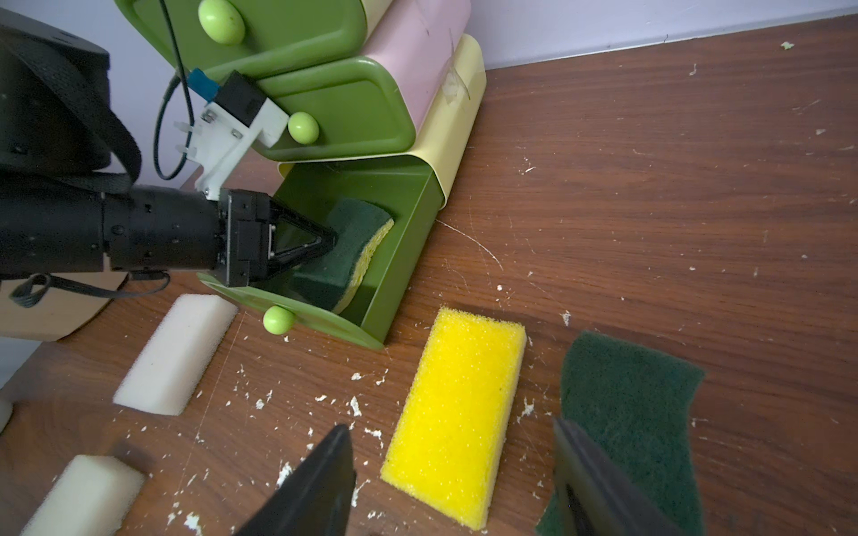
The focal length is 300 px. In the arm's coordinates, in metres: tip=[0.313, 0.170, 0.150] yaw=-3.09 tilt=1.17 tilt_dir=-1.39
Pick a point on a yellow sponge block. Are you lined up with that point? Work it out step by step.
Yellow sponge block: at (469, 362)
Spot straight below the gripper: (503, 489)
Error right in the picture ~ -0.012 m
Error up in the picture ~ 0.070 m
Picture right, in the arm's axes = (cos(yaw), sin(yaw)) = (cos(-3.09), sin(-3.09)) = (-0.999, -0.052)
Picture up, in the arm's axes = (-sin(yaw), cos(yaw)) = (0.052, -0.999)
Move = error right * picture right + error up * picture up = -0.012 * (-0.999, -0.052) + 0.070 * (0.052, -0.999) = (0.016, -0.069) m
Target = tip + move = (0.313, 0.170) + (0.016, -0.069) = (0.329, 0.101) m
Length of the move = sqrt(0.016**2 + (-0.069)**2) = 0.071 m
Lined up (within 0.02 m)? 0.071 >= 0.02, so no
